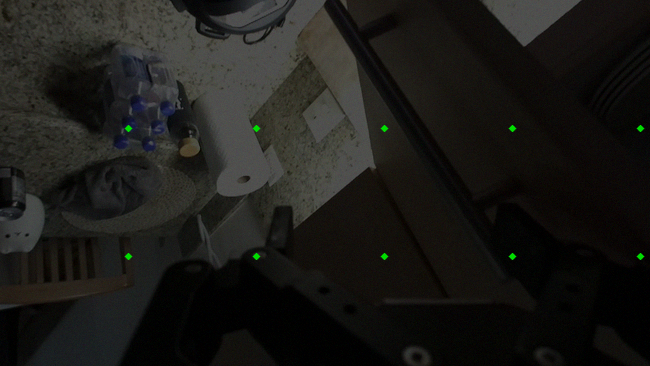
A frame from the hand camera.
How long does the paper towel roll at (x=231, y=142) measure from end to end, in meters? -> Approx. 0.330 m.
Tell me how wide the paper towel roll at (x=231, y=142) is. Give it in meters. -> Approx. 0.160 m.
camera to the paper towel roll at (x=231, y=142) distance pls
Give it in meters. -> Approx. 1.038 m.
